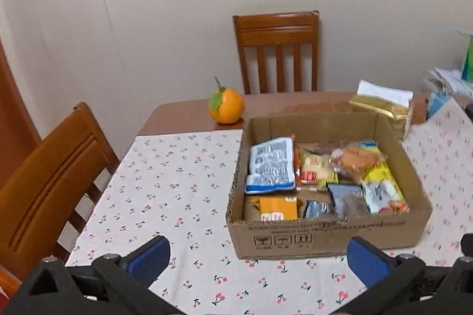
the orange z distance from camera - 60 centimetres
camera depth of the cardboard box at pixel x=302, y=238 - 33 centimetres
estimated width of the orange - 8 centimetres
